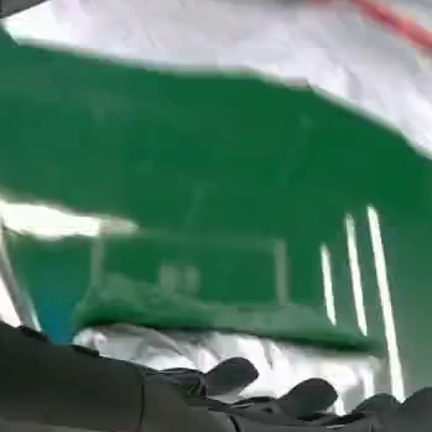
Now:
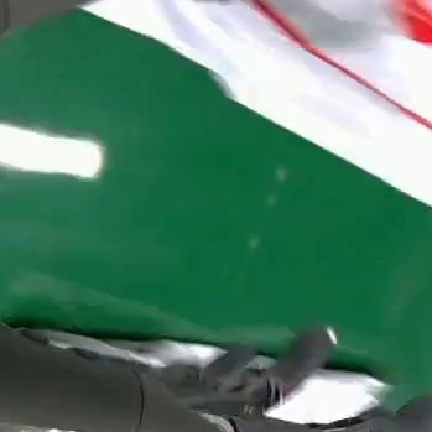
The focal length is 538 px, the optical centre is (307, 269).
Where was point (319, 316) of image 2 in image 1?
hidden
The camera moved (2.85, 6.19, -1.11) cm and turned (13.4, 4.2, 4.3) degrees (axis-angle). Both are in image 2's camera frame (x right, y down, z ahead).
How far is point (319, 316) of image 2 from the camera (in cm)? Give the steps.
Match in image 1: hidden, so can't triangulate
Depth by eye ≈ 37.0 cm
